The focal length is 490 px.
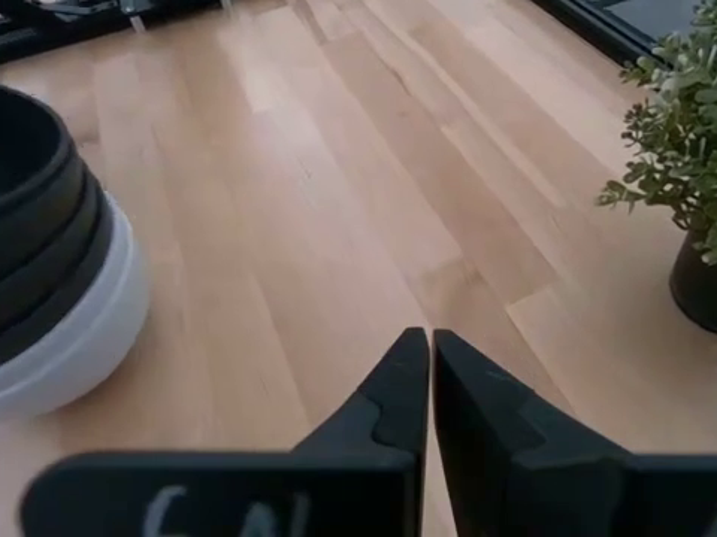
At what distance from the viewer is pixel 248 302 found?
13.57 inches

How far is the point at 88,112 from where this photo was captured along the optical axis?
0.503 meters

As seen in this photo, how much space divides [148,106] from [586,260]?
0.436 meters

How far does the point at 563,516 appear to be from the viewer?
0.043 metres

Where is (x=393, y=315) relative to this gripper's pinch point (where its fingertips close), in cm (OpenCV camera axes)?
(0.7, 1.3, 21.5)

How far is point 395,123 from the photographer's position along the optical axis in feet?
1.427

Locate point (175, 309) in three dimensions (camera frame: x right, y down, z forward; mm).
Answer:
(-129, 29, 350)

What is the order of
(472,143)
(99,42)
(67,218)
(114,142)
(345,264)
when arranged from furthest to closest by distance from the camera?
1. (99,42)
2. (114,142)
3. (472,143)
4. (345,264)
5. (67,218)

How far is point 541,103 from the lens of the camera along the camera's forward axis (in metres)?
0.423

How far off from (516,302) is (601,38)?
31.4 cm

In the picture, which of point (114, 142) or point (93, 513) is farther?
point (114, 142)

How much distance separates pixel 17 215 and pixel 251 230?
0.178 m

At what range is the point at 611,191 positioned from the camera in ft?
0.705

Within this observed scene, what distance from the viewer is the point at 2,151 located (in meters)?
0.273

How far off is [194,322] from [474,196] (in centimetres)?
22.6

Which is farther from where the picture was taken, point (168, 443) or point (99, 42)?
point (99, 42)

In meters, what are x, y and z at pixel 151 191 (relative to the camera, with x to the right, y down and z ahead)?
(-0.176, -0.066, 0.424)

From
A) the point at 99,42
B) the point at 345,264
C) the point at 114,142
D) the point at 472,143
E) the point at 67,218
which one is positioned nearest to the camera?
the point at 67,218

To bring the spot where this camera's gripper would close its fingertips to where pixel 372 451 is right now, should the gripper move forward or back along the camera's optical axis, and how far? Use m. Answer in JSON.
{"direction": "back", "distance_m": 0.052}

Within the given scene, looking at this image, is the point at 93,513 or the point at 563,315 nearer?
the point at 93,513

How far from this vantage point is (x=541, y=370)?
0.287m

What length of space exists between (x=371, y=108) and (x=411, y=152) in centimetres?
7.4

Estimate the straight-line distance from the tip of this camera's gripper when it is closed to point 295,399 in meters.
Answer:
0.209

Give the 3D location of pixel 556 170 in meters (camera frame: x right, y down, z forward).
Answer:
(0.158, -0.078, 0.376)

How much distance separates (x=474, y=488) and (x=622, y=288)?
0.287m

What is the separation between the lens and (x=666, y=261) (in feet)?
1.037

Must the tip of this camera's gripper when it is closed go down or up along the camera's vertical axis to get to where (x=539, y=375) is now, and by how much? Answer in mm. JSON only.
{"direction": "down", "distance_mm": 46}
